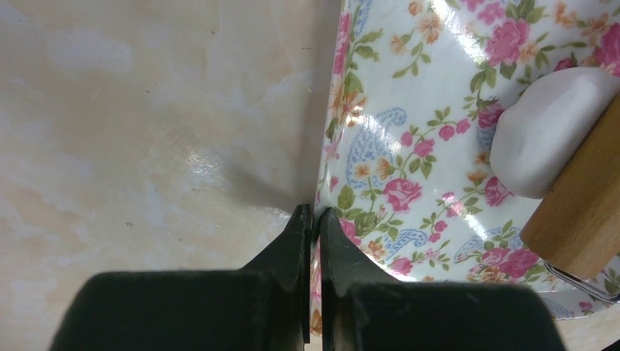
Input: How far should I advance the hand so its fingertips are level with the white dough?
Output: 1.4 centimetres.
Input: What about the wooden rolling pin, within 8.3 centimetres of the jaw tips? (Y/N)
Output: N.
Input: Which direction and how far sideways to align the fingertips with the white dough?
Output: Right: 9.1 centimetres.
